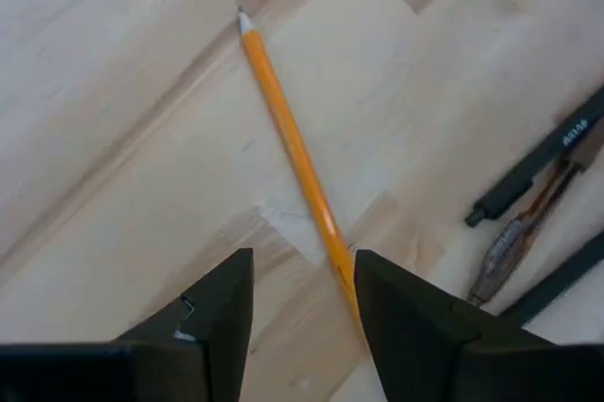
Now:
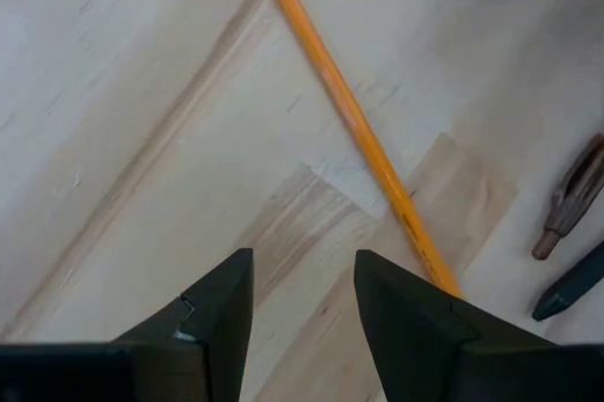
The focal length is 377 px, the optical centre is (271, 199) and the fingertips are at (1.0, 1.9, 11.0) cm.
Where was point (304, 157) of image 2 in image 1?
[252, 199]
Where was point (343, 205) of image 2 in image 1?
[285, 249]
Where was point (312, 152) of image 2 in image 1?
[260, 195]
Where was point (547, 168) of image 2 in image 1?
[475, 237]
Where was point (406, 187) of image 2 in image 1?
[345, 238]
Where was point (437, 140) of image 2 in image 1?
[379, 197]
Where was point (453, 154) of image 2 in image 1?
[393, 212]
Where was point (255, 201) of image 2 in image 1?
[201, 234]
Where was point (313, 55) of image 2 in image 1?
[272, 102]
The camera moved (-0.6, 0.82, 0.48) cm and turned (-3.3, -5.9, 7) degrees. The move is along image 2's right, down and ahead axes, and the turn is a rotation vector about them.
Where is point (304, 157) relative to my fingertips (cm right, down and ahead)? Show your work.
Match in image 1: (252, 199)
Lens distortion: small
Without the rotation = (252, 199) rotated by (3.3, 5.9, -7) degrees = (290, 177)
Parallax in y = 177 − 157 = 20 px
Pixels from centre = 177 − 199 = -22 px
Depth = (focal length × move down − pixels from centre × move ahead) / parallax = (377 × 0.82 − (-22) × 0.48) / 20 = (309.14 − (-10.56)) / 20 = 319.7 / 20 = 16.0 cm
Right of the camera = (x − centre x) × depth / focal length = (304 − 271) × 16.0 / 377 = 1.4 cm
Down from the camera = (y − centre y) × depth / focal length = (157 − 199) × 16.0 / 377 = -1.8 cm
Offset = (right, down, depth) − fingertips = (1.4, -1.8, 16.0) − (1.0, 1.9, 11.0) = (0.4, -3.7, 5.0) cm
Is that point where the fingertips would close? no
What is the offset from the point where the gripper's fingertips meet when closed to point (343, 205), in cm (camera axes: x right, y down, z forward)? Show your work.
Match in image 1: (285, 249)
Lens distortion: small
Without the rotation = (285, 249) rotated by (3.3, 5.9, -7) degrees = (329, 223)
Parallax in y = 223 − 205 = 18 px
Pixels from centre = 223 − 199 = 24 px
Depth = (focal length × move down − pixels from centre × move ahead) / parallax = (377 × 0.82 − 24 × 0.48) / 18 = (309.14 − 11.52) / 18 = 297.62 / 18 = 16.5 cm
Right of the camera = (x − centre x) × depth / focal length = (343 − 271) × 16.5 / 377 = 3.2 cm
Down from the camera = (y − centre y) × depth / focal length = (205 − 199) × 16.5 / 377 = 0.3 cm
Offset = (right, down, depth) − fingertips = (3.2, 0.3, 16.5) − (1.0, 1.9, 11.0) = (2.2, -1.6, 5.5) cm
Is that point where the fingertips would close? no
